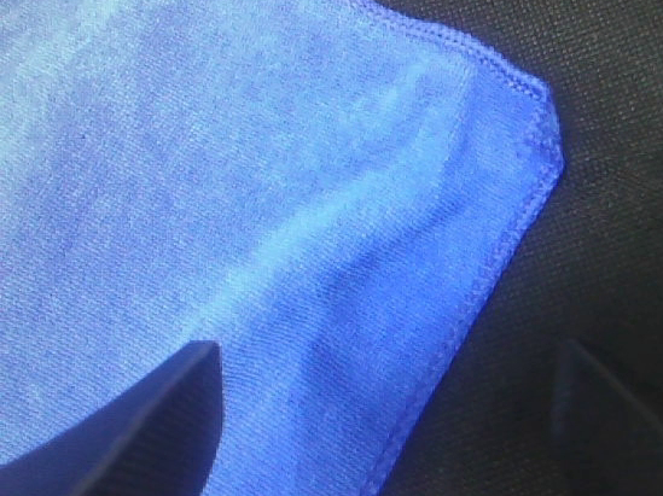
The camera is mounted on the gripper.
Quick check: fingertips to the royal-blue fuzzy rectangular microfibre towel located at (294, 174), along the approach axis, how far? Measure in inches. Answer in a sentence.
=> The along-axis distance from the fingertips to the royal-blue fuzzy rectangular microfibre towel located at (294, 174) works out to 2.2 inches.
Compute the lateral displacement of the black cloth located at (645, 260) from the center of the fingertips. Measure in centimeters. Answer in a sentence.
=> Compared with the fingertips, the black cloth located at (645, 260) sits off to the side by 6.6 centimeters right.
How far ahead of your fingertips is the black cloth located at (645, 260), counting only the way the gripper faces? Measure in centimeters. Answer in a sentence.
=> The fingertips would draw level with the black cloth located at (645, 260) after a forward move of 3.9 centimeters.
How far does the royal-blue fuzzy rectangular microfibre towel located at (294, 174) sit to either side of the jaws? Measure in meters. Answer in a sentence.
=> The side-to-side move that centers the gripper on the royal-blue fuzzy rectangular microfibre towel located at (294, 174) is 0.024 meters left.
